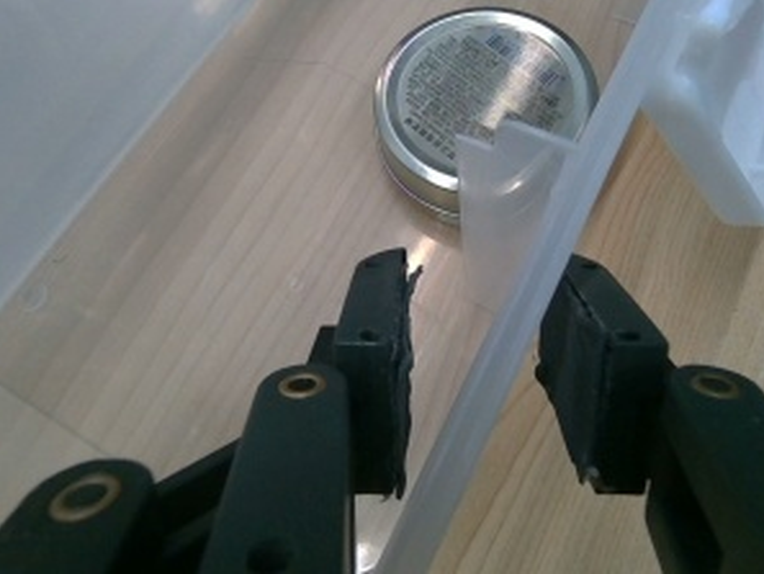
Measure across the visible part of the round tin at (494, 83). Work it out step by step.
Real span ≈ 6.7 cm
Endpoints: (384, 159), (565, 35)
Span in the image = sqrt((565 - 384)^2 + (159 - 35)^2) = 219 px
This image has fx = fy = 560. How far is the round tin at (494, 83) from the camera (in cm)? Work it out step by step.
Distance = focal length * real span / span in the image = 560 * 6.7 / 219 = 17.1 cm
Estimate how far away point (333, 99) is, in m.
0.202
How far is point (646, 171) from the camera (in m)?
0.182
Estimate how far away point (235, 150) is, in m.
0.199
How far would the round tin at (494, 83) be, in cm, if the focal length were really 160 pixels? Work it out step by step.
Distance = focal length * real span / span in the image = 160 * 6.7 / 219 = 4.9 cm
